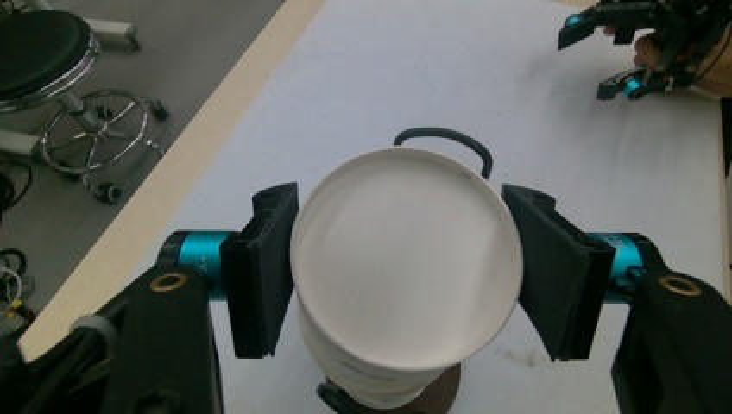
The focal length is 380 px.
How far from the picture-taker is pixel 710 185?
0.368 meters

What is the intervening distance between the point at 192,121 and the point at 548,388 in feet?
1.563

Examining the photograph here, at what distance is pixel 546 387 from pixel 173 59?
162.7cm

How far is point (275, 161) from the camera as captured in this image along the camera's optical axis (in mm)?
409

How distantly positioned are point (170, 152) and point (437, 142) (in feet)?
1.041

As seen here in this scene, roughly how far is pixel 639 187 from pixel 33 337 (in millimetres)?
607

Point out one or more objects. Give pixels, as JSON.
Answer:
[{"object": "cup", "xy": [406, 276]}]

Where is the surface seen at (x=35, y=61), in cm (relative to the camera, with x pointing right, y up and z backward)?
(-75.2, 33.2, -84.6)

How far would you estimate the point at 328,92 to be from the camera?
0.455m

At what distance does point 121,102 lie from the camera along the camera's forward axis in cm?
130.6

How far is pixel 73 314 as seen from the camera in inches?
14.21

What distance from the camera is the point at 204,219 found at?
380mm

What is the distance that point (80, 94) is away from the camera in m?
1.385

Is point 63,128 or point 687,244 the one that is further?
point 63,128

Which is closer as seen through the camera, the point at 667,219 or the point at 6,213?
the point at 667,219

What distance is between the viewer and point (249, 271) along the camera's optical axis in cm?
7.3

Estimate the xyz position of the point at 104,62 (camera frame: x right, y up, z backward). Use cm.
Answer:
(-103.0, 56.8, -146.1)

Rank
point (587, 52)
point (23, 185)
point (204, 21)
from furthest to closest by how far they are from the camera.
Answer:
point (204, 21) > point (23, 185) > point (587, 52)
